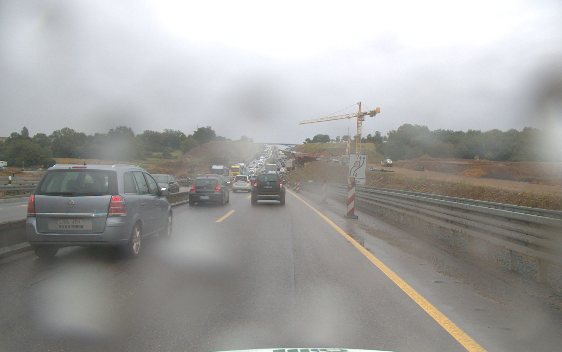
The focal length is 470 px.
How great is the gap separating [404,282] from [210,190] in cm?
1647

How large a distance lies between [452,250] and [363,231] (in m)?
7.42

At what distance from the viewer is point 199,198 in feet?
73.1

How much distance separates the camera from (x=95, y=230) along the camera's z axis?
282 inches

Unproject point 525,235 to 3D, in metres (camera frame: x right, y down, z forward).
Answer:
(3.94, 0.98, 7.77)

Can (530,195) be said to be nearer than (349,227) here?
No

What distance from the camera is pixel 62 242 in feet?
23.5

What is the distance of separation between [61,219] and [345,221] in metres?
12.2

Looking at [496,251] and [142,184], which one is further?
[496,251]

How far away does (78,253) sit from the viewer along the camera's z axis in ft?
23.6

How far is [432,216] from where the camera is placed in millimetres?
13099

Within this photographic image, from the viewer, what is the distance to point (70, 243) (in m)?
7.13

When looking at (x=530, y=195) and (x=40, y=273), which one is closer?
(x=40, y=273)

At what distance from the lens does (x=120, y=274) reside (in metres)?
7.20

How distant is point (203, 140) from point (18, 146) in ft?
50.3

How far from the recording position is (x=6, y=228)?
275 inches

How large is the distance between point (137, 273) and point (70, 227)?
1198 mm

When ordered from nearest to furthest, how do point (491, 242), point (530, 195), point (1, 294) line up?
point (1, 294)
point (491, 242)
point (530, 195)

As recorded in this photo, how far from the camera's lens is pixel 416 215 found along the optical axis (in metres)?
14.5

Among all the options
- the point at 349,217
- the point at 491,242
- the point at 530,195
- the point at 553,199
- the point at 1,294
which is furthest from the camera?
the point at 530,195

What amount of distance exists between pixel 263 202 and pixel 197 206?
3.52 meters

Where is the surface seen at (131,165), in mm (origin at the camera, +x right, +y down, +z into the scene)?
(-2416, -123, 7402)

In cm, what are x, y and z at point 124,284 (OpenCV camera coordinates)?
(-228, 150, 670)
